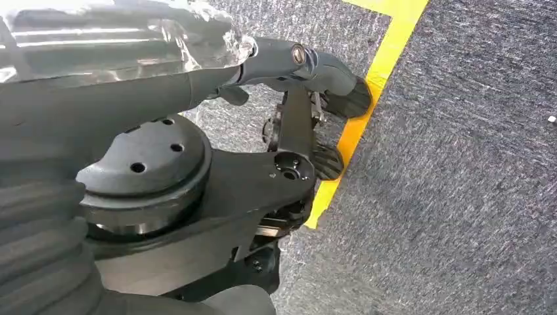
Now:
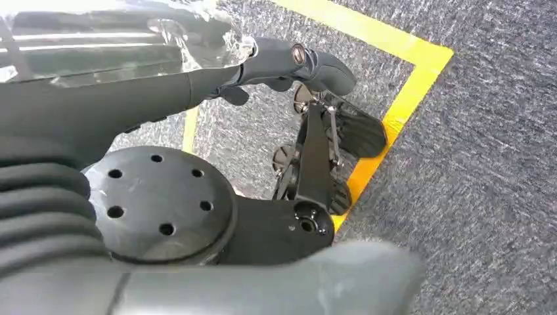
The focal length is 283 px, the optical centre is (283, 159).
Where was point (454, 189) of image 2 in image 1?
[442, 138]
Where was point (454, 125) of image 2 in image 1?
[435, 73]
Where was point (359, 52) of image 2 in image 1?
[336, 11]
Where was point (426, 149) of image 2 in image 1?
[410, 102]
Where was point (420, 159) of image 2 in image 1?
[405, 112]
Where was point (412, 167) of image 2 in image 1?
[398, 121]
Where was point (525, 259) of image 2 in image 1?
[514, 197]
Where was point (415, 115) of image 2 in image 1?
[397, 68]
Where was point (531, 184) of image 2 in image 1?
[514, 123]
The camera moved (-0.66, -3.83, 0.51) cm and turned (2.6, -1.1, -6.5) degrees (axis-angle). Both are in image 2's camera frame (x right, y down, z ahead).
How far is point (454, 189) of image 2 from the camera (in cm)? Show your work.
Same point in image 1: (442, 138)
Lens distortion: small
Without the rotation = (442, 138) rotated by (-2.6, 1.1, 6.5) degrees = (450, 169)
Shift in y = 169 - 189 = -20 px
Pixels from centre = 169 - 159 = 10 px
Depth = (focal length · move down - pixels from centre · move ahead) / shift = (283 · (-3.83) - 10 · 0.51) / (-20) = (-1083.89 - 5.1) / (-20) = -1088.99 / (-20) = 54.4 cm
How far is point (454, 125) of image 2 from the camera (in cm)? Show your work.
Same point in image 1: (435, 73)
Lens distortion: small
Without the rotation = (435, 73) rotated by (-2.6, 1.1, 6.5) degrees = (448, 104)
Shift in y = 104 - 125 = -21 px
Pixels from centre = 104 - 159 = -55 px
Depth = (focal length · move down - pixels from centre · move ahead) / shift = (283 · (-3.83) - (-55) · 0.51) / (-21) = (-1083.89 - (-28.05)) / (-21) = -1055.84 / (-21) = 50.3 cm
